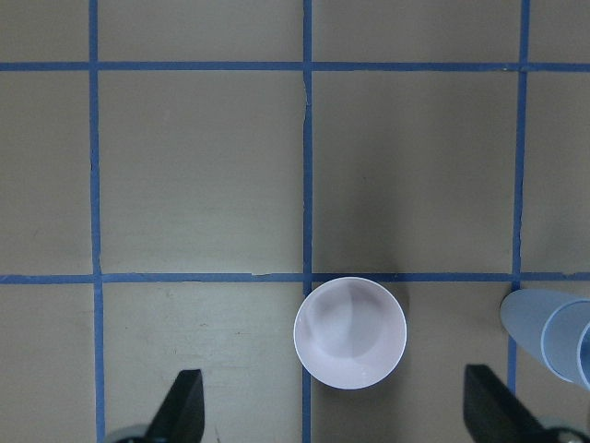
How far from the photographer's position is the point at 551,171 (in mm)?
493

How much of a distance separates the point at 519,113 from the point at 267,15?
0.305m

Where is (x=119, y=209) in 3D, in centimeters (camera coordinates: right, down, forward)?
(-21.0, -1.4, 49.4)

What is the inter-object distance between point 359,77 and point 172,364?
39.4 cm

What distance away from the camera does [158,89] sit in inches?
19.09

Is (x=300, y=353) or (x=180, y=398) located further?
(x=300, y=353)

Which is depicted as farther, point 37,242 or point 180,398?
point 37,242

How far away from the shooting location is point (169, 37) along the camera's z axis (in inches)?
18.93

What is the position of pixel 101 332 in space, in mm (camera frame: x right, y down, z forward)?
(-234, 130, 502)

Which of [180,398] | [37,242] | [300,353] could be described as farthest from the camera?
[37,242]

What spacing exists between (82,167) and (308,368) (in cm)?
33.7

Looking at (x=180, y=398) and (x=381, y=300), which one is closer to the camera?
(x=180, y=398)

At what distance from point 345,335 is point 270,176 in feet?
0.663

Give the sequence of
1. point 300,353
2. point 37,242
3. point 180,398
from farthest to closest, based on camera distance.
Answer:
point 37,242 → point 300,353 → point 180,398

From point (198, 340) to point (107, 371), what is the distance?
11.4 cm

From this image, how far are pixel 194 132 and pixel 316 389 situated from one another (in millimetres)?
330

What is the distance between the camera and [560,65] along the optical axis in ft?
1.594

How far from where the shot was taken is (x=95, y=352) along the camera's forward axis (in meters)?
0.503

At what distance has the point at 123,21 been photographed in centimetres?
47.9

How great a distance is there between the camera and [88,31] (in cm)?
47.9

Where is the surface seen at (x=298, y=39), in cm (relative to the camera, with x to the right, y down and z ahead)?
(-0.5, -20.3, 48.2)

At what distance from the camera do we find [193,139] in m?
0.489

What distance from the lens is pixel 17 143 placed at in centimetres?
48.6
